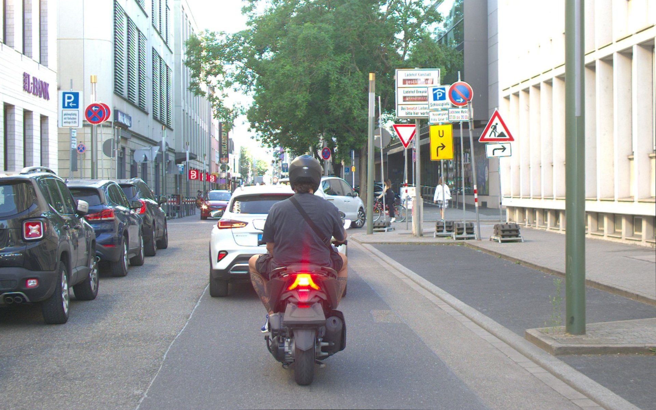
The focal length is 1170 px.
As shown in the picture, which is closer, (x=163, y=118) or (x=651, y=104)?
(x=651, y=104)

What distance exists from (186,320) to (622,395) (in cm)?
597

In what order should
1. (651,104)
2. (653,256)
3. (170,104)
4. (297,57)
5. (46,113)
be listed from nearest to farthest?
(653,256)
(651,104)
(46,113)
(297,57)
(170,104)

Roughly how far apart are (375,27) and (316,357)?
41598 mm

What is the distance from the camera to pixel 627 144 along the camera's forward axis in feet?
77.9

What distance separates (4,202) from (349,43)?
37806mm

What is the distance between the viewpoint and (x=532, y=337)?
11.8 meters

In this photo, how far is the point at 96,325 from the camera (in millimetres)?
12872

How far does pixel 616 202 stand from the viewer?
24565 millimetres

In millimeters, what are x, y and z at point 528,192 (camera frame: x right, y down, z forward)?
(5913, -233, 34110)

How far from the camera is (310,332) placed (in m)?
8.30

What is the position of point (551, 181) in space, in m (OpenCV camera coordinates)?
(6.06, -0.52, 31.46)

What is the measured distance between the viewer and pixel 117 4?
4968 centimetres

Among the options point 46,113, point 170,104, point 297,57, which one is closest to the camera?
point 46,113

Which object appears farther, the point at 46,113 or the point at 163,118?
the point at 163,118

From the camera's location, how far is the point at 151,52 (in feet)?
203

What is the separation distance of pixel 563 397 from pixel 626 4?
16546mm

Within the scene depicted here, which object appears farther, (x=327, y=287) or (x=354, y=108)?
(x=354, y=108)

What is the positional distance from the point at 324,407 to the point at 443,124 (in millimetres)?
21891

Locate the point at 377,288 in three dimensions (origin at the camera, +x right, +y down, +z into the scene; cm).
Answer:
(75, 129, 1727)

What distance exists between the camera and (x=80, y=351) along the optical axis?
35.6ft

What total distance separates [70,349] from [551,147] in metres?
22.4

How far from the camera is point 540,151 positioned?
32699mm
